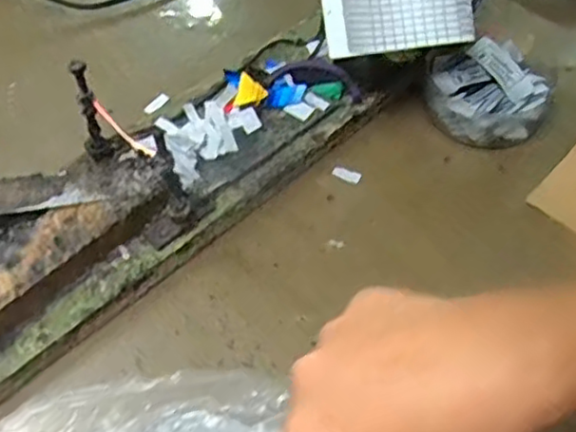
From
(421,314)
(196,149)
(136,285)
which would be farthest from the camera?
(196,149)

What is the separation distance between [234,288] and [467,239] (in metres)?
0.161

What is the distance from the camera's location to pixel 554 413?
217 millimetres

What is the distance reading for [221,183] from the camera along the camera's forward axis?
1.522 ft

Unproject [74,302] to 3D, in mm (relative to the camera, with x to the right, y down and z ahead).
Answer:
(-124, 50, 409)

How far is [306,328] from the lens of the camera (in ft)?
1.361

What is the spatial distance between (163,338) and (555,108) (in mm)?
336

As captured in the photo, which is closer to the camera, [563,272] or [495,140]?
[563,272]

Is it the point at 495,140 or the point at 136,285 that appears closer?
the point at 136,285

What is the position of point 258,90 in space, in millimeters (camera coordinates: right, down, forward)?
(-22, -94, 507)

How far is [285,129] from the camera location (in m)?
0.490

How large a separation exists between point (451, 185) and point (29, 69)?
1.132 ft

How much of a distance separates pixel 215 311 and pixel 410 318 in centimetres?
20.4

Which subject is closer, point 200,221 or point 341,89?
point 200,221

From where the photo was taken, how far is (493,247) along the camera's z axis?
458 millimetres

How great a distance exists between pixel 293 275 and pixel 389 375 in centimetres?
20.8

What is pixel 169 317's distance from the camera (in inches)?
16.52

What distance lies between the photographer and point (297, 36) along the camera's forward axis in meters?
0.547

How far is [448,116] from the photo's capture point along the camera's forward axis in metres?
0.500

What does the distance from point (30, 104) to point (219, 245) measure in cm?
20.3

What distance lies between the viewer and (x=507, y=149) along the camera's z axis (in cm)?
49.5

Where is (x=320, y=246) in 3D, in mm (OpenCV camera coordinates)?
(22, 20, 453)

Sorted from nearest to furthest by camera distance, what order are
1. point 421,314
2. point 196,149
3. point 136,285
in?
point 421,314, point 136,285, point 196,149
